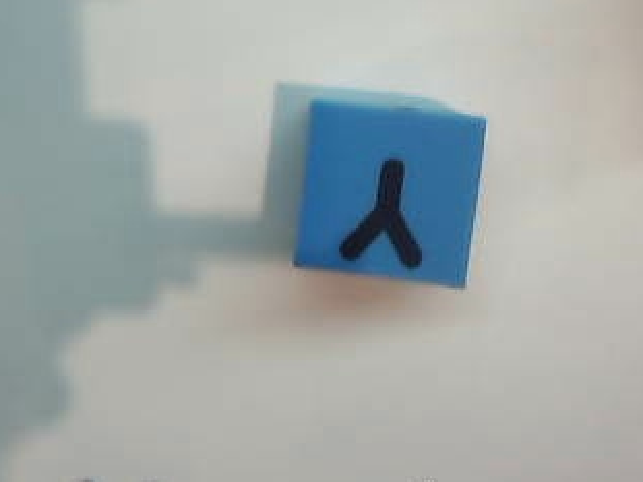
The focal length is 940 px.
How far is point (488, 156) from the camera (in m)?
0.316
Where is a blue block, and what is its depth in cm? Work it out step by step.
Location: (393, 160)
Edges: (378, 274), (400, 98)
Size in the image = √((400 - 378)² + (274 - 98)²) = 177 px
Actual size ≈ 5.2 cm
Distance from the camera = focal length · actual size / size in the image = 940 · 5.2 / 177 = 27.6 cm
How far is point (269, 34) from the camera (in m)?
0.321
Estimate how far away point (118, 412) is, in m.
0.340
